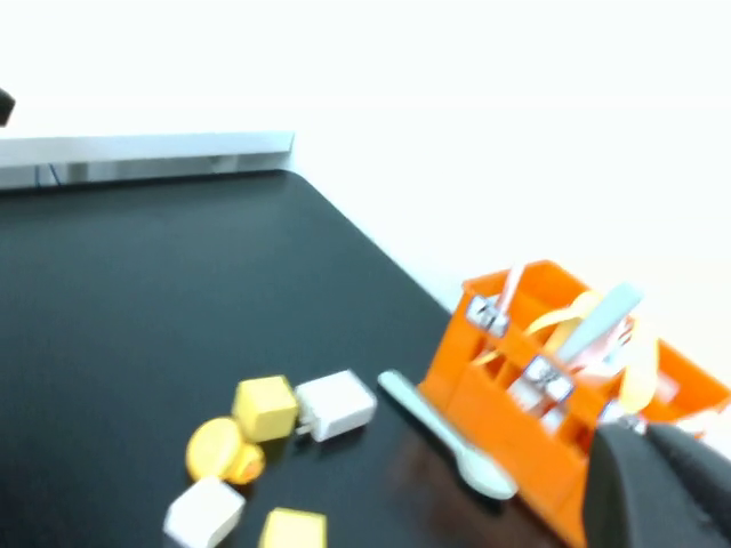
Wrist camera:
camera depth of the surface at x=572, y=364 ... 21.8 inches
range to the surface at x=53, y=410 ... 20.4 inches
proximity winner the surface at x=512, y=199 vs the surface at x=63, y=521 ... The surface at x=63, y=521
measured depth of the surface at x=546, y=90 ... 27.8 inches
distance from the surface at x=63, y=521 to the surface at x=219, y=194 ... 18.3 inches
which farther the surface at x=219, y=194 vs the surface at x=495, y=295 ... The surface at x=219, y=194
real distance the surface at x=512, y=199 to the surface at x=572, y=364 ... 10.0 inches
